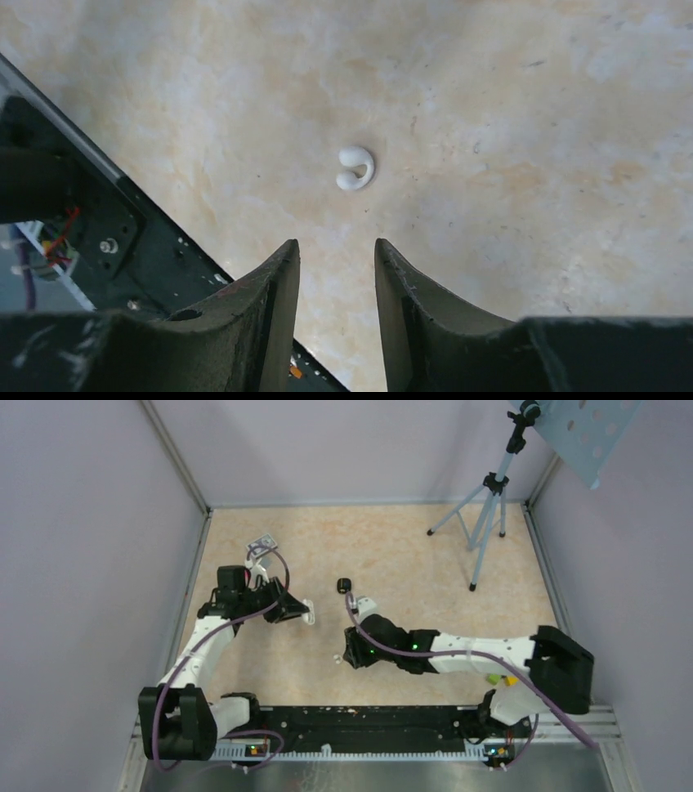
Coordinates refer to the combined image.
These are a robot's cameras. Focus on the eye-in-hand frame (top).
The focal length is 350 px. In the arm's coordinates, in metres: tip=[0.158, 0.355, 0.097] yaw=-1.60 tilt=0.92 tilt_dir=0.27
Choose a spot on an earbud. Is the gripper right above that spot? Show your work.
Earbud: at (369, 167)
Spot straight below the gripper: (385, 230)
Offset right in the picture: about -0.009 m
Offset up in the picture: about 0.040 m
Picture right, in the arm's axes = (cos(yaw), sin(yaw)) = (cos(-1.60), sin(-1.60)) = (-0.029, -1.000)
Picture up, in the arm's axes = (-sin(yaw), cos(yaw)) = (1.000, -0.029)
Move = offset right * picture right + offset up * picture up = -0.009 * (-0.029, -1.000) + 0.040 * (1.000, -0.029) = (0.040, 0.008) m
Goal = tip + move = (0.158, 0.355) + (0.040, 0.008) = (0.198, 0.363) m
Length of the move = sqrt(0.040^2 + 0.008^2) = 0.041 m
Lined up (within 0.02 m)? 0.041 >= 0.02, so no
